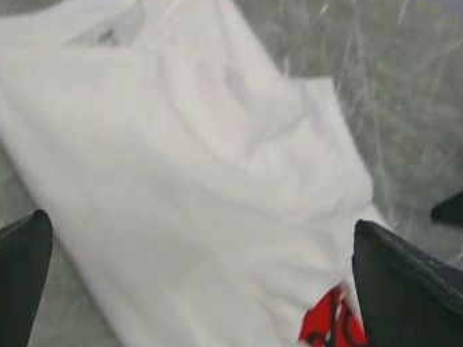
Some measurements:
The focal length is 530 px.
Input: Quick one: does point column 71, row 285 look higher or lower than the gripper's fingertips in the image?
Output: lower
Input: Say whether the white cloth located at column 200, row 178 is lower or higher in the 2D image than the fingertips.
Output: higher
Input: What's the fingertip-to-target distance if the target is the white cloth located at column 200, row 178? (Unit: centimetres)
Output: 27.0 cm
